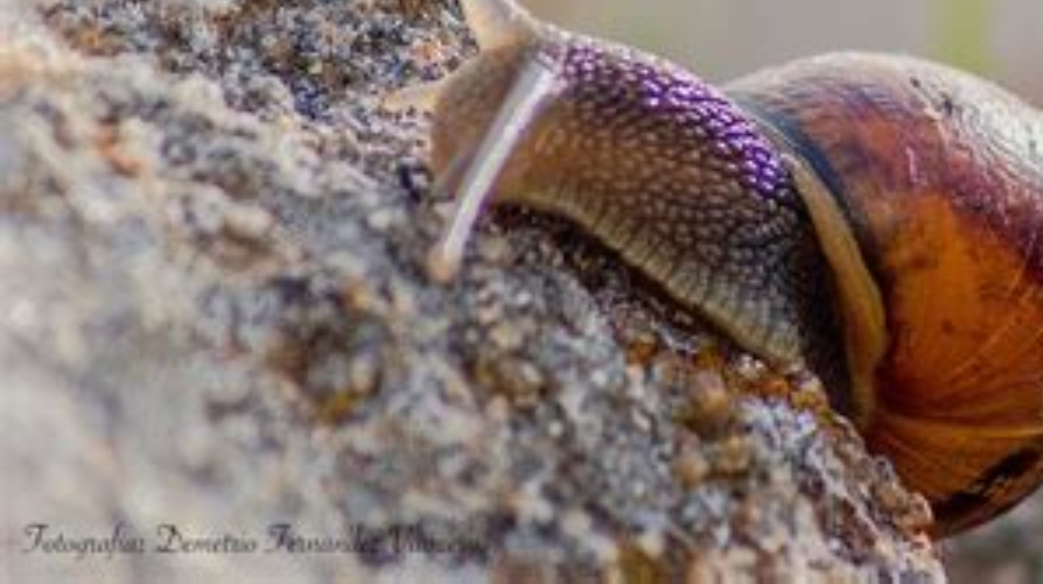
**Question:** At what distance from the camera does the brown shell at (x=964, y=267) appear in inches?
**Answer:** The depth is 7.7 inches.

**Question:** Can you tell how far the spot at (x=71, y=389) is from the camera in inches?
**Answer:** It's roughly 6.1 inches from the lens.

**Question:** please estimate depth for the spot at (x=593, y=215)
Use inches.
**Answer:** Roughly 7.0 inches from the viewpoint.

